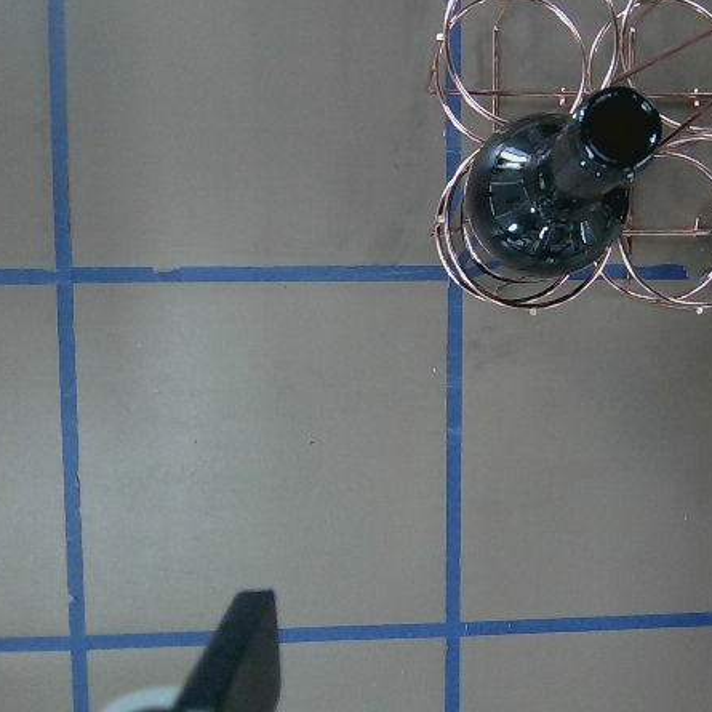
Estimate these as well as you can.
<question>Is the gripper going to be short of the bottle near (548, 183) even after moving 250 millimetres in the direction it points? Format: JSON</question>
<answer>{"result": false}</answer>
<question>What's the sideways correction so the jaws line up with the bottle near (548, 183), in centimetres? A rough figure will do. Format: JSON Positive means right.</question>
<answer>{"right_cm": 3}</answer>
